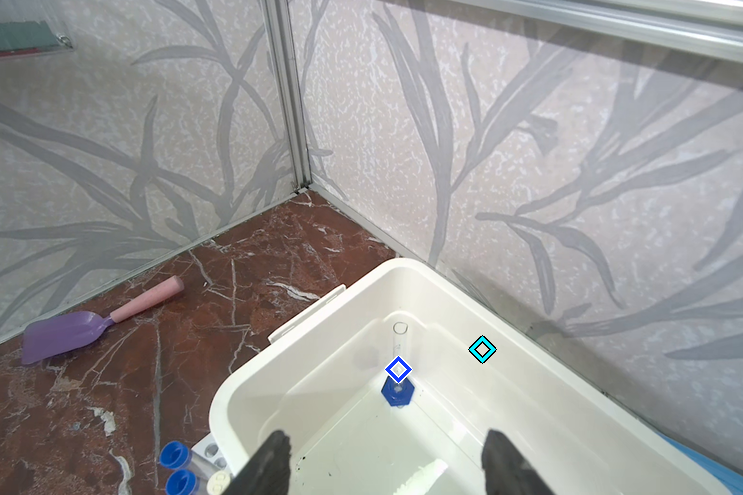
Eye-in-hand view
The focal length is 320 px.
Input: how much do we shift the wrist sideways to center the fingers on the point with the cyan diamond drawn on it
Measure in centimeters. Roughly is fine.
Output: right: 10 centimetres
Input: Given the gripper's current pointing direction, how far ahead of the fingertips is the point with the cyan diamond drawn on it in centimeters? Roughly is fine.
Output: approx. 19 centimetres
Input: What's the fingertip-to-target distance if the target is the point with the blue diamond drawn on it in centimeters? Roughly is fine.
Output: approx. 33 centimetres
